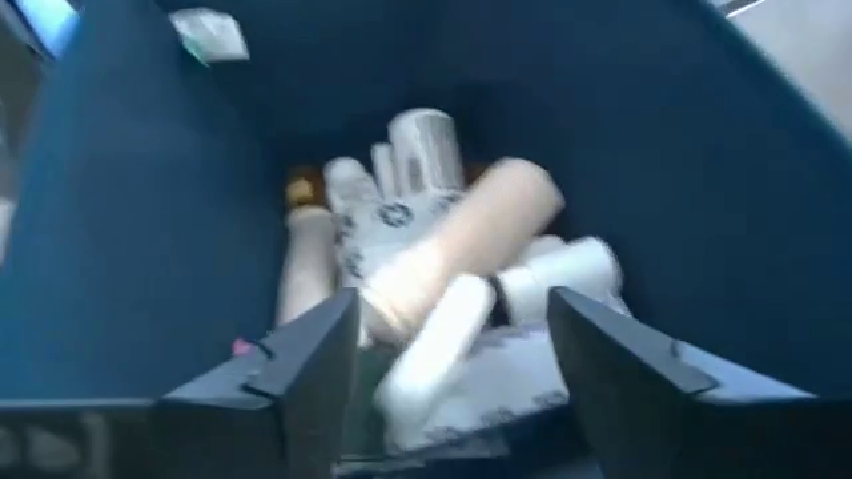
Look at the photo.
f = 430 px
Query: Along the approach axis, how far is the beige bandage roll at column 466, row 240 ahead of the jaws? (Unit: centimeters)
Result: 16.5
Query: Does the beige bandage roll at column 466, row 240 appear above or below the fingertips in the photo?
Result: above
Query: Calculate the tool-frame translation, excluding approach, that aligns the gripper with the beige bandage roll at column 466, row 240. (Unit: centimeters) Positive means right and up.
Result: 1.6, -4.2
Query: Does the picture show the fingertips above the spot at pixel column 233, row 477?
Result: yes
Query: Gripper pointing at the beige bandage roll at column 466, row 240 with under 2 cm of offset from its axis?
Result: no
